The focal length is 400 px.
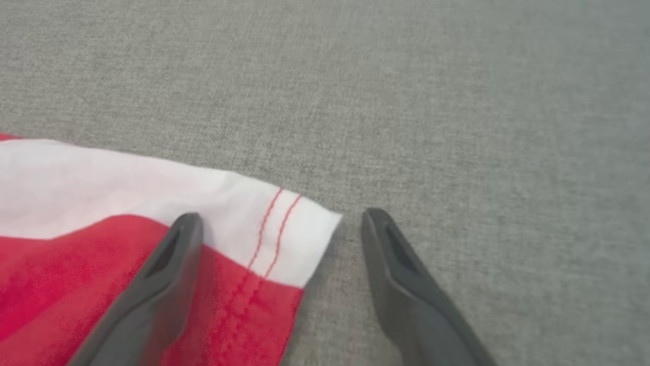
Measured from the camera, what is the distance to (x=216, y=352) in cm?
8.7

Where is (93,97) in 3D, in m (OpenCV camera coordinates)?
(-0.085, -0.031, 0.136)

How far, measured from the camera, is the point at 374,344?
0.292 feet

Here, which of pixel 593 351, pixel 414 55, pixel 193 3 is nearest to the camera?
pixel 593 351

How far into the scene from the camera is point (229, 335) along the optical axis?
3.48 inches

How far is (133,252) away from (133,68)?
8.3 centimetres

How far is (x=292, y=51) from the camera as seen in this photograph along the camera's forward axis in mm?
140

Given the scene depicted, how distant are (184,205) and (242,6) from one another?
0.316 ft

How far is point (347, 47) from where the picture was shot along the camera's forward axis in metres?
0.139

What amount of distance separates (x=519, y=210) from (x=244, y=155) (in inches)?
2.95

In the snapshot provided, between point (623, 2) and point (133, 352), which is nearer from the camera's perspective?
point (133, 352)

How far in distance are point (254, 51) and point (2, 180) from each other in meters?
0.090

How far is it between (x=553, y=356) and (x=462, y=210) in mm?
37

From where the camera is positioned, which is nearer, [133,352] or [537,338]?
[133,352]

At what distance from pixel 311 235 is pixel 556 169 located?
6.7 centimetres

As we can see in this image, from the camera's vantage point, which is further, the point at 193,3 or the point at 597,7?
the point at 193,3

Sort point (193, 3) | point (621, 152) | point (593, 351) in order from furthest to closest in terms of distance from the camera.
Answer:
point (193, 3) > point (621, 152) > point (593, 351)

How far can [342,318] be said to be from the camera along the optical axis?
9.2cm

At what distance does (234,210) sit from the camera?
10.0cm

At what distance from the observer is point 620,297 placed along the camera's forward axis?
9.3 cm

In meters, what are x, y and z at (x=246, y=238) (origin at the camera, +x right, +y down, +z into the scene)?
(-0.020, 0.014, 0.096)

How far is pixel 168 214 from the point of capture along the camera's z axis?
100mm

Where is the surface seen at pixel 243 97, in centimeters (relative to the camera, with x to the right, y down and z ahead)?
(-2.8, -2.9, 13.0)
